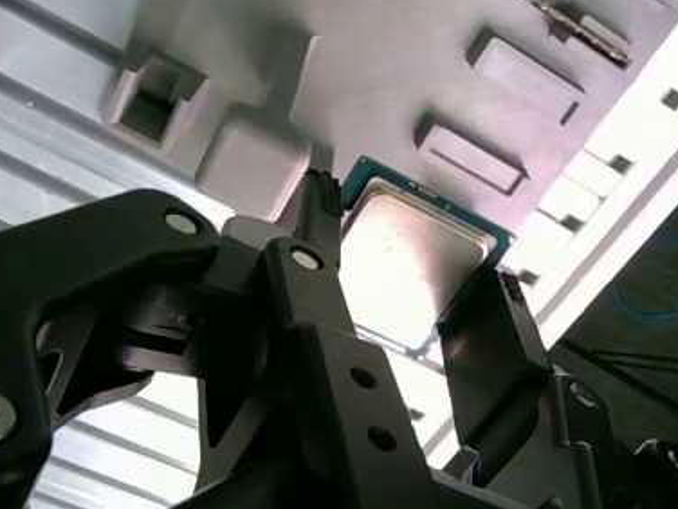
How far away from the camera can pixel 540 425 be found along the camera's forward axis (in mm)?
115

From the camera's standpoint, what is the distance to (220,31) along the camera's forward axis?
1.116 feet

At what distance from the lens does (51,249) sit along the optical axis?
0.09 metres

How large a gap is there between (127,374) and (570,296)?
348 millimetres

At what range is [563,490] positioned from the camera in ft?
0.31

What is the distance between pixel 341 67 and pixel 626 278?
1190mm

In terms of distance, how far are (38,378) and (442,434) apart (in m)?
0.42

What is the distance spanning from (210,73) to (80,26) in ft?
0.21

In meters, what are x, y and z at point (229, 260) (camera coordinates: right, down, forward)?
(-0.018, 0.001, 0.116)

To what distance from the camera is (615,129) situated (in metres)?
0.37

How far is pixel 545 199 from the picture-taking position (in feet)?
1.26

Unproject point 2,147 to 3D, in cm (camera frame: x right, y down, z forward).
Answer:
(-17.5, -5.5, 37.7)

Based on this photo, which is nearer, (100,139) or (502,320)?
(502,320)

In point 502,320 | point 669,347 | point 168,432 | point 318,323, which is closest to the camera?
point 318,323

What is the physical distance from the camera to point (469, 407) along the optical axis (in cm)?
14.1

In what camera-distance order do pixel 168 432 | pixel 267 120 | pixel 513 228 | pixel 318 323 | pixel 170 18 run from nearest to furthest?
1. pixel 318 323
2. pixel 267 120
3. pixel 170 18
4. pixel 513 228
5. pixel 168 432

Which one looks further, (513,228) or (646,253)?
(646,253)

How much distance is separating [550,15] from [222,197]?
18.3 centimetres

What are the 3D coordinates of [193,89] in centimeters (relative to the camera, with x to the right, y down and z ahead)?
(-6.8, -7.7, 34.4)

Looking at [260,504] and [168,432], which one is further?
[168,432]

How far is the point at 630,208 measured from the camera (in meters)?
0.39

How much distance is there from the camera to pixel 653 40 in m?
0.34

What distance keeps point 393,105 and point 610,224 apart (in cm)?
14.0
